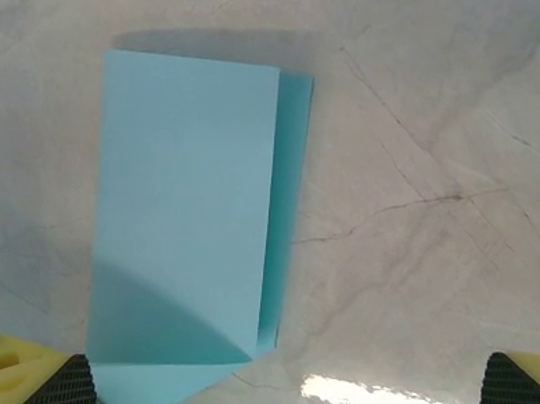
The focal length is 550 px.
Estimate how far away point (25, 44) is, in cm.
25.8
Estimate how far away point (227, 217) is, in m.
0.199
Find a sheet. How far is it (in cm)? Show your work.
Position in the image: (189, 202)
Opposite edges: (180, 402), (209, 60)
Size in pixels = √((209 - 180)² + (402 - 60)²) = 343 px
Real size ≈ 13.1 cm
Depth = focal length · real size / size in pixels = 550 · 13.1 / 343 = 21.0 cm
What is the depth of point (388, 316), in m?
0.173
